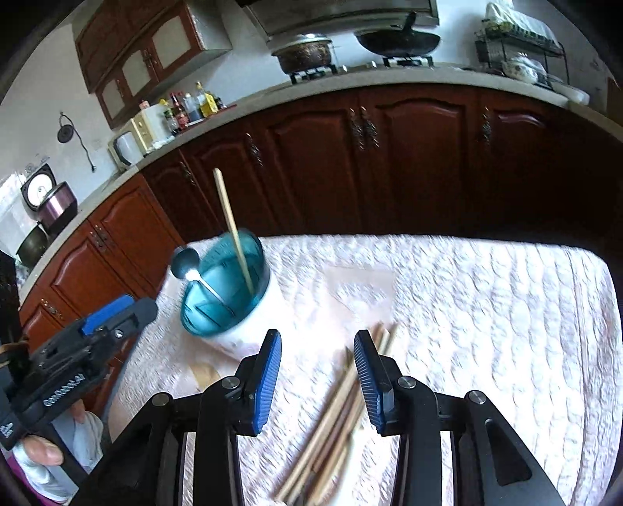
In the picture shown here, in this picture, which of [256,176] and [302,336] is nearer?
[302,336]

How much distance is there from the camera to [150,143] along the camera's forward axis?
1.030m

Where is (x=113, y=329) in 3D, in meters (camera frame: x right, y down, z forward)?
(-0.122, 0.032, 0.107)

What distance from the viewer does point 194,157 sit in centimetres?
88.4

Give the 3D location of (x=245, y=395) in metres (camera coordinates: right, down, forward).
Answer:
(-0.024, 0.041, 0.073)

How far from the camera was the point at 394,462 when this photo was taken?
0.176 metres

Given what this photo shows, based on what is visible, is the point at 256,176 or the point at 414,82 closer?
the point at 414,82

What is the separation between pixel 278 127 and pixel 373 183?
1.312 feet

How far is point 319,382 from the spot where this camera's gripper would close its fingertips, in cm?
16.0

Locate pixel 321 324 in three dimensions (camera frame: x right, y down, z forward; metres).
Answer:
(0.011, 0.063, 0.317)

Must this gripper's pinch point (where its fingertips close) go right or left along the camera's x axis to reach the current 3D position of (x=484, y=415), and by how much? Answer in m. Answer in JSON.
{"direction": "right", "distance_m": 0.056}

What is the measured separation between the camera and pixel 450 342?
245 millimetres

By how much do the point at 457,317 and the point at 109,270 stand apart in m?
1.371

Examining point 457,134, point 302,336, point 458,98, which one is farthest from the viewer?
point 457,134

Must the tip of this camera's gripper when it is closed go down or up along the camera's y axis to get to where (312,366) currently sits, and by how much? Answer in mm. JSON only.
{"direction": "down", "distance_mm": 72}

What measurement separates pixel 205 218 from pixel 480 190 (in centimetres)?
127.8

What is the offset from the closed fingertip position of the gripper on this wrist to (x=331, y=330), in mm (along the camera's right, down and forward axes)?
(22, 33, 176)

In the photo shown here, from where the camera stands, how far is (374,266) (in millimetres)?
311

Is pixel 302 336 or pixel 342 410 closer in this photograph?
pixel 342 410

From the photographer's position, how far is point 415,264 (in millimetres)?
289

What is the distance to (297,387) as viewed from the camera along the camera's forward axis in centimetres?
26.5

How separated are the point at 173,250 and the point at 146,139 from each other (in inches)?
29.03

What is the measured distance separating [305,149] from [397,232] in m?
0.500

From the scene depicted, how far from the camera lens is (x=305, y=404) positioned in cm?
24.8

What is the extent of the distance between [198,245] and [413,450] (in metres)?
0.504

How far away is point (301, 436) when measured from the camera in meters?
0.222

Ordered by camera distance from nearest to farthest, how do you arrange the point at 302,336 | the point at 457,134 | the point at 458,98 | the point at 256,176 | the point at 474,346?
the point at 474,346 < the point at 302,336 < the point at 458,98 < the point at 457,134 < the point at 256,176
